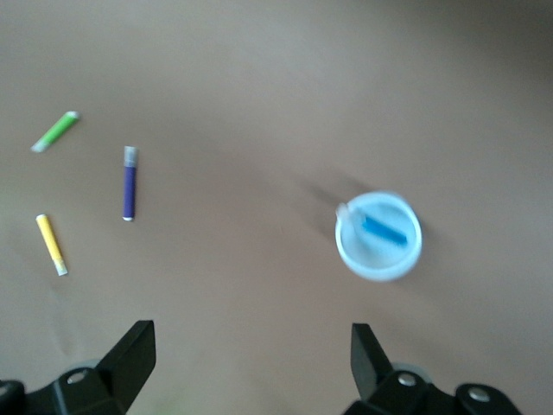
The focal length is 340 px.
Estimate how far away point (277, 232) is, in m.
0.508
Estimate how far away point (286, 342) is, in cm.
52.7
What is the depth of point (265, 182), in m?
0.504
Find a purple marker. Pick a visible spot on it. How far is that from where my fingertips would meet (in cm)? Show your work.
Where the fingertips would meet: pixel (256, 330), depth ≈ 16.4 cm
Purple marker: pixel (131, 151), depth ≈ 58.5 cm
Ahead = object depth - fingertip depth = 58.5 - 16.4 = 42.1 cm
Right of the fingertips ≈ -24.7 cm
Down from the fingertips ≈ -16.0 cm
Distance = √(ahead² + right² + down²) = √(42.1² + (-24.7)² + (-16.0)²) = 51.4 cm
